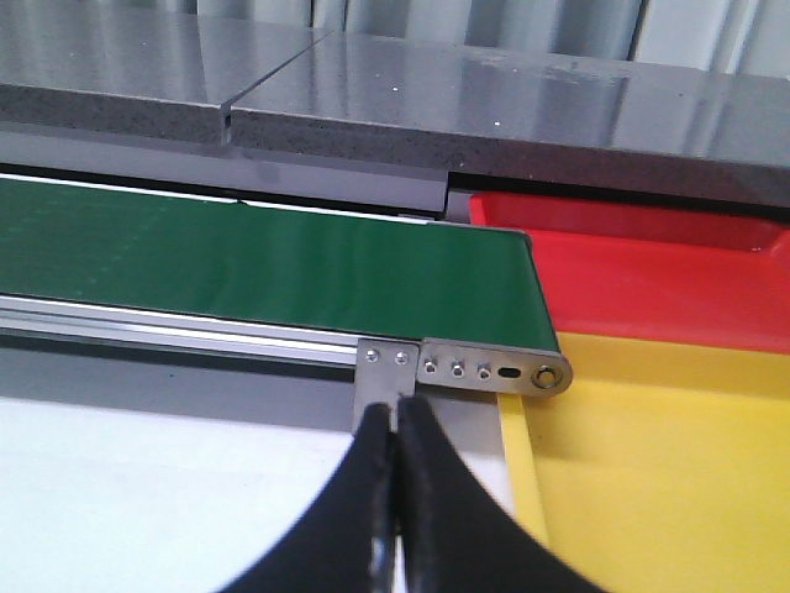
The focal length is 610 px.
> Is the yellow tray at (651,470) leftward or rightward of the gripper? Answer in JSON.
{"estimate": "right"}
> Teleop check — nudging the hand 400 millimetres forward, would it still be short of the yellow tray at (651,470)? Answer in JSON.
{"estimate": false}
